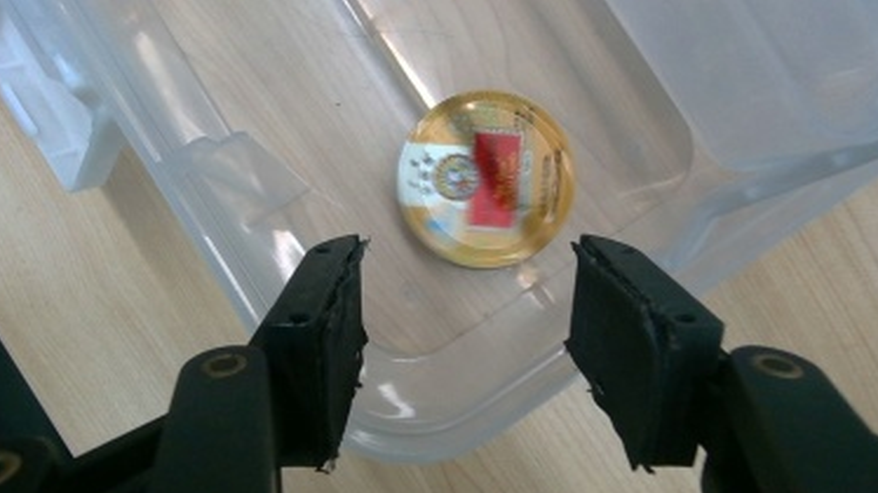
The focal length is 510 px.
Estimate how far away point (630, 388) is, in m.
0.081
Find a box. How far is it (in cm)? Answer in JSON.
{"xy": [726, 73], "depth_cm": 23.4}
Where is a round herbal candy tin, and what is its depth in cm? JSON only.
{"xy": [484, 181], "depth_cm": 21.2}
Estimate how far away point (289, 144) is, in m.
0.227
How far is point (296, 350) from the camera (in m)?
0.073
